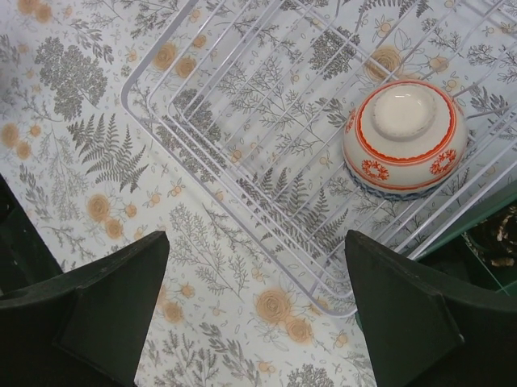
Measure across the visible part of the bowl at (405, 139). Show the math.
Real size ~ 10.1 cm
Opposite edges: (366, 99), (441, 181)
Apparent size = sqrt((441 - 366)**2 + (181 - 99)**2) = 111 px
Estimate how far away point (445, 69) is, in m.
0.342
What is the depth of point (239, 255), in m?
0.405
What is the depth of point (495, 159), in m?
0.325
